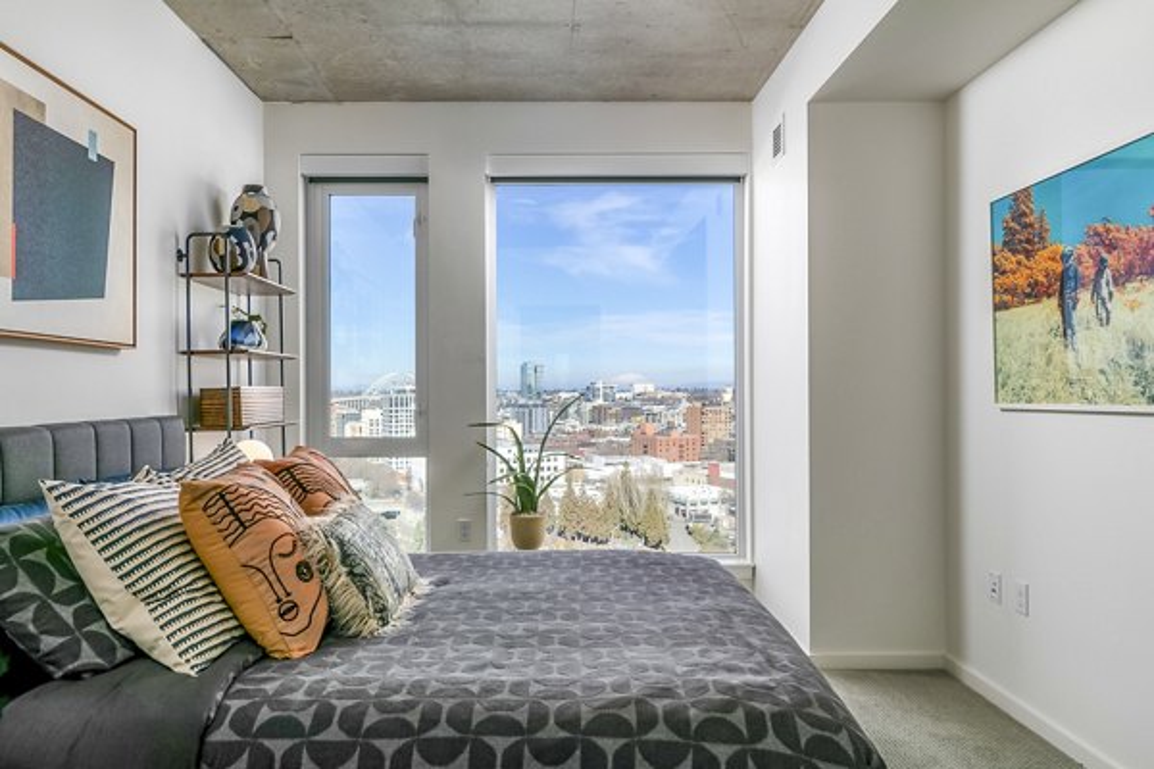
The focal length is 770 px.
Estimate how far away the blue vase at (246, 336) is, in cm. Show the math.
Edge pixels: (219, 340), (267, 340)
Real size ≈ 19.6 cm
Size in pixels = 267 − 219 = 48 px
Distance = focal length × real size ÷ size in pixels = 770 × 19.6 ÷ 48 = 314.4 cm
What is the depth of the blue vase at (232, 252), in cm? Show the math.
Edge pixels: (207, 250), (257, 250)
Real size ≈ 20.2 cm
Size in pixels = 257 − 207 = 50 px
Distance = focal length × real size ÷ size in pixels = 770 × 20.2 ÷ 50 = 311.1 cm
